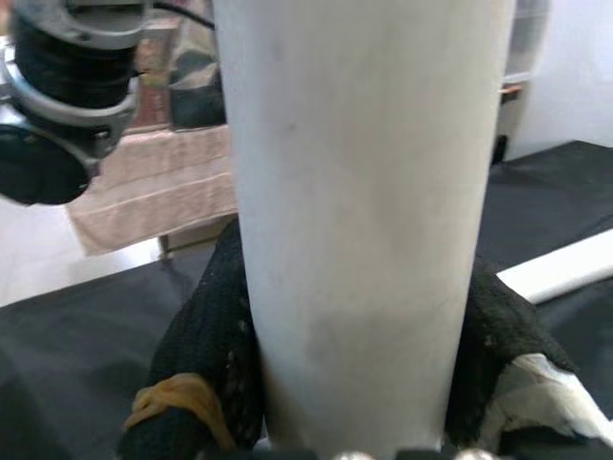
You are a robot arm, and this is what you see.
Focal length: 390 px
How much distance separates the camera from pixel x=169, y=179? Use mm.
690 mm

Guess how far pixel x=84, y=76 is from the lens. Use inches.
8.7 in

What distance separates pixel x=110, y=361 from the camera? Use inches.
10.1 in

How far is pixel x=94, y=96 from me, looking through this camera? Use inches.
9.2 in

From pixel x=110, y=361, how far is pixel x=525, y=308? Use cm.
26.8 cm

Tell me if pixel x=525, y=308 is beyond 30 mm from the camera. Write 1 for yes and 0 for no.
1

